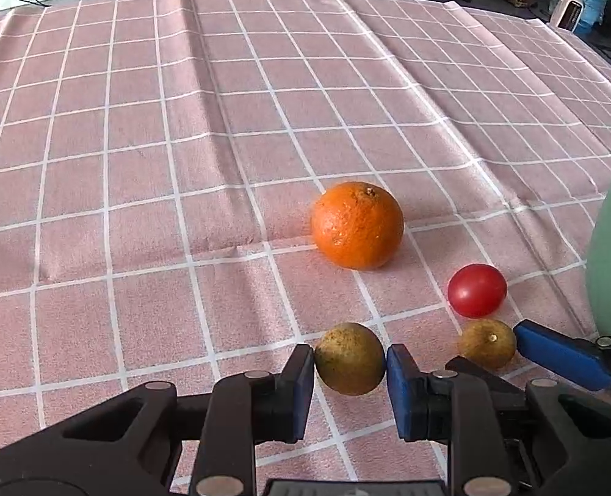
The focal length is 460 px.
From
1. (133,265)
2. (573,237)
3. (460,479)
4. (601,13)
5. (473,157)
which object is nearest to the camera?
(460,479)

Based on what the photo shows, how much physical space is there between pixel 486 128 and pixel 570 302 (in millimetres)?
163

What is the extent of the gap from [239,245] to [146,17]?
10.94 inches

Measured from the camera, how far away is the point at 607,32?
220.3cm

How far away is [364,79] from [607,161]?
9.14 inches

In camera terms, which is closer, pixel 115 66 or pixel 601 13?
pixel 115 66

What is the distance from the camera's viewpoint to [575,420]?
0.079 meters

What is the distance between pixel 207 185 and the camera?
24.3 centimetres

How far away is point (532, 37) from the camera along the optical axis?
0.516 meters

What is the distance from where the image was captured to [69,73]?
29.7 centimetres

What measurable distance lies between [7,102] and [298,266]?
9.77 inches

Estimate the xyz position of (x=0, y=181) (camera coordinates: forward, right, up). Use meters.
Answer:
(0.224, -0.182, 0.039)

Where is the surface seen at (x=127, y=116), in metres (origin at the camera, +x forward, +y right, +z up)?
(0.273, -0.118, 0.084)

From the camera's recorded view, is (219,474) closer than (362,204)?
Yes

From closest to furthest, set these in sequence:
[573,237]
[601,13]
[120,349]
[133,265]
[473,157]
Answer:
[120,349] → [133,265] → [573,237] → [473,157] → [601,13]

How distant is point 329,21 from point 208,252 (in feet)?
0.983

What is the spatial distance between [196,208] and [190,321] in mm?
65

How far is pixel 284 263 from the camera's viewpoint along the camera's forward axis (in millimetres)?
222

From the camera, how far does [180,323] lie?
19.3cm

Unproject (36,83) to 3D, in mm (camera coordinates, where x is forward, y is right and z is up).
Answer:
(285, -207, 122)

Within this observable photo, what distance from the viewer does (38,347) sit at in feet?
0.564

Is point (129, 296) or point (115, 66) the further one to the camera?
point (115, 66)

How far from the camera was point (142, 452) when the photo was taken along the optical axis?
0.232ft
